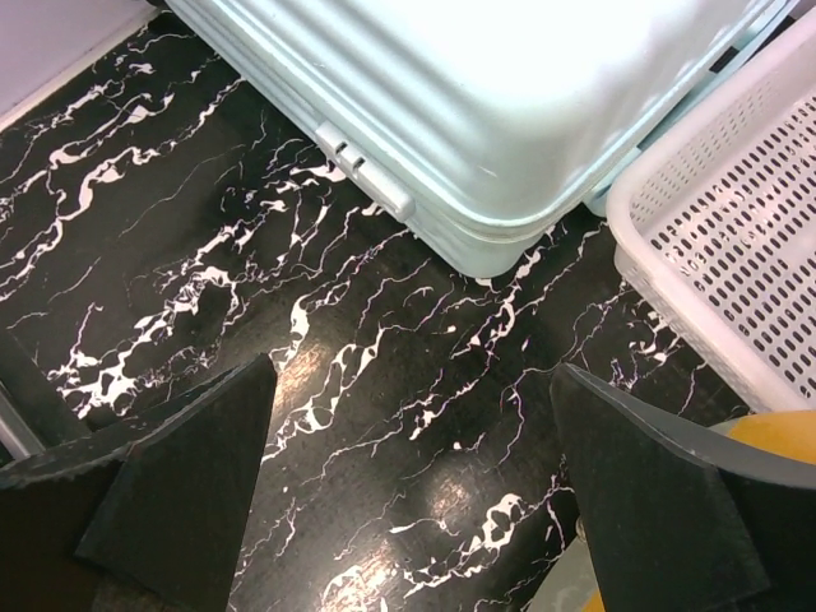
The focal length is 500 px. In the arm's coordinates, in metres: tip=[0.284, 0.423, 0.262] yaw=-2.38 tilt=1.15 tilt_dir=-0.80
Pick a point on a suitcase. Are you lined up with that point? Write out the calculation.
Suitcase: at (477, 117)
Spot straight below the gripper: (416, 426)
Offset right in the picture ~ 0.027 m
Offset up in the picture ~ 0.102 m
Picture right, in the arm's axes = (cos(yaw), sin(yaw)) = (cos(-2.38), sin(-2.38)) = (-0.724, -0.690)
Picture up, in the arm's axes = (-sin(yaw), cos(yaw)) = (0.690, -0.724)
Move = offset right * picture right + offset up * picture up = 0.027 * (-0.724, -0.690) + 0.102 * (0.690, -0.724) = (0.051, -0.092) m
Goal = tip + move = (0.284, 0.423) + (0.051, -0.092) = (0.335, 0.331) m
Length of the move = sqrt(0.051**2 + (-0.092)**2) = 0.105 m
Lined up (within 0.02 m)? 0.105 >= 0.02, so no
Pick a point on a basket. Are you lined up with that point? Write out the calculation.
Basket: at (712, 213)
Spot straight below the gripper: (416, 426)
Offset right in the picture ~ 0.251 m
Offset up in the picture ~ 0.172 m
Picture right, in the arm's axes = (cos(yaw), sin(yaw)) = (cos(-2.38), sin(-2.38)) = (-0.724, -0.690)
Picture up, in the arm's axes = (-sin(yaw), cos(yaw)) = (0.690, -0.724)
Move = offset right * picture right + offset up * picture up = 0.251 * (-0.724, -0.690) + 0.172 * (0.690, -0.724) = (-0.063, -0.298) m
Goal = tip + move = (0.284, 0.423) + (-0.063, -0.298) = (0.221, 0.125) m
Length of the move = sqrt((-0.063)**2 + (-0.298)**2) = 0.305 m
Lined up (within 0.02 m)? 0.305 >= 0.02, so no
